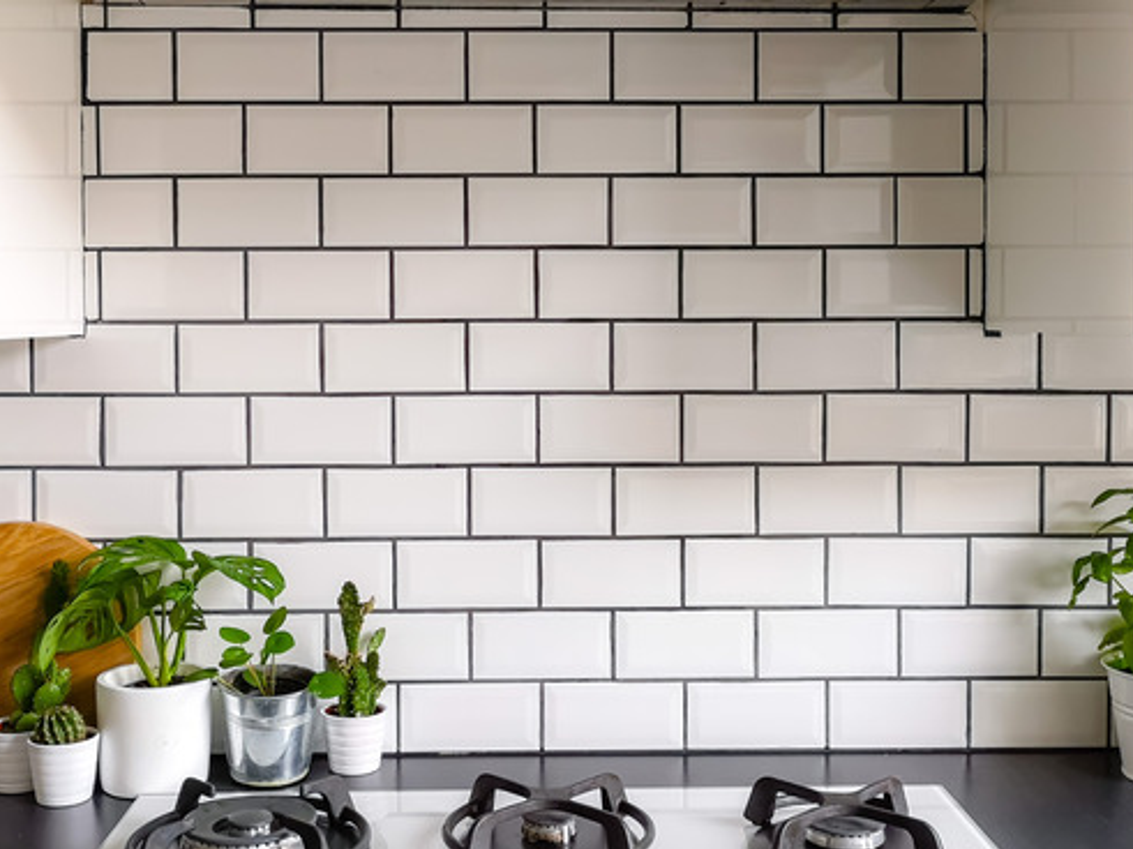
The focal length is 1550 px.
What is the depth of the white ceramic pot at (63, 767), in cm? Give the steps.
Edge pixels: (63, 743), (63, 808)
True size ≈ 7.0 cm
Apparent size = 808 - 743 = 65 px
Distance = focal length × true size / apparent size = 1550 × 7.0 / 65 = 166.9 cm
